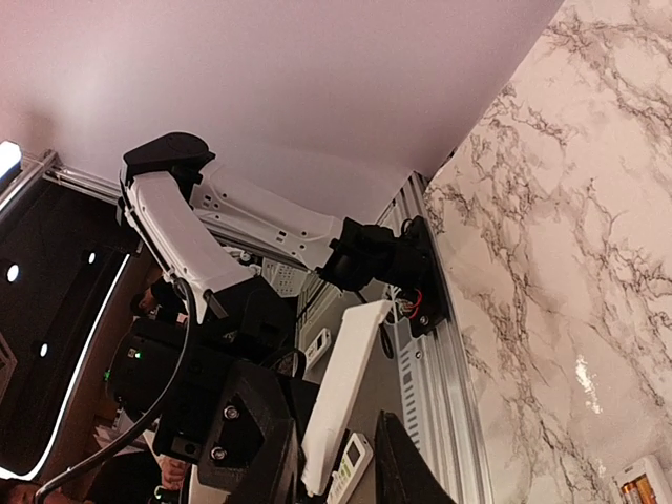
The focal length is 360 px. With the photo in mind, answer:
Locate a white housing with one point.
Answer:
(649, 469)

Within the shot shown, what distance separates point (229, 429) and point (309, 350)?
65.9cm

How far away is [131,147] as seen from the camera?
2.018 ft

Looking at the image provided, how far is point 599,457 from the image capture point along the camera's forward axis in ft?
0.618

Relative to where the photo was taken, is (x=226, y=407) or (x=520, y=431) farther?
(x=520, y=431)

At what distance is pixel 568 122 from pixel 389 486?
1.349 ft

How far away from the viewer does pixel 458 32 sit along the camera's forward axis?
459 millimetres

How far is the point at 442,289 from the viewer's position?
45.9 centimetres

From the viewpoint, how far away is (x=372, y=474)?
444mm

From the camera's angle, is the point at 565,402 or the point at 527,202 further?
the point at 527,202

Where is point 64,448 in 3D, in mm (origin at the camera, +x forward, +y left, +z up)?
(2920, 2996, -2265)

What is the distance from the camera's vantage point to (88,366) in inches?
136.80

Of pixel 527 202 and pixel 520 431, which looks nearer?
pixel 520 431

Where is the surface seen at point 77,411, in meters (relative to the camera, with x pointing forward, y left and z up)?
(3.217, 2.913, -1.874)

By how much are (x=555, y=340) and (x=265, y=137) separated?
534 mm

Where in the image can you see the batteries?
(637, 490)

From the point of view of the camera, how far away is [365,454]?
457 mm

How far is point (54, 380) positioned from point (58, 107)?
3928 millimetres

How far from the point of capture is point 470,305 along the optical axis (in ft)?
1.318
